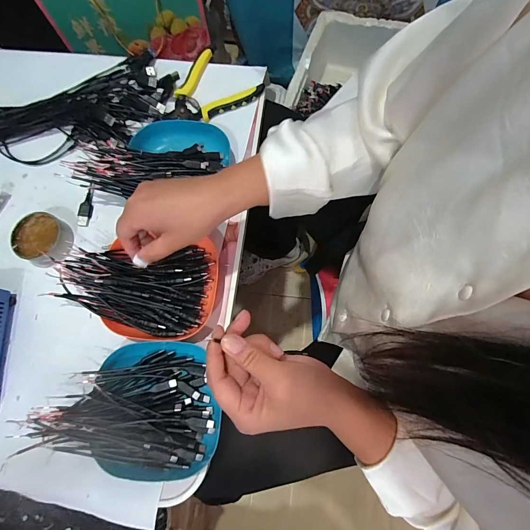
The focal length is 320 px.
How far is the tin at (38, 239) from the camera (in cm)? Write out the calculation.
Endpoints: (10, 236), (73, 236)
Physical size ≈ 8.3 cm
Apparent size = 73 − 10 = 63 px
Depth = focal length × physical size / apparent size = 320 × 8.3 / 63 = 42.2 cm
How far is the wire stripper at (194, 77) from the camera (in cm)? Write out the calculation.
Endpoints: (210, 48), (165, 119)
Physical size ≈ 12.5 cm
Apparent size = √((210 − 165)² + (119 − 48)²) = 84 px
Depth = focal length × physical size / apparent size = 320 × 12.5 / 84 = 47.6 cm
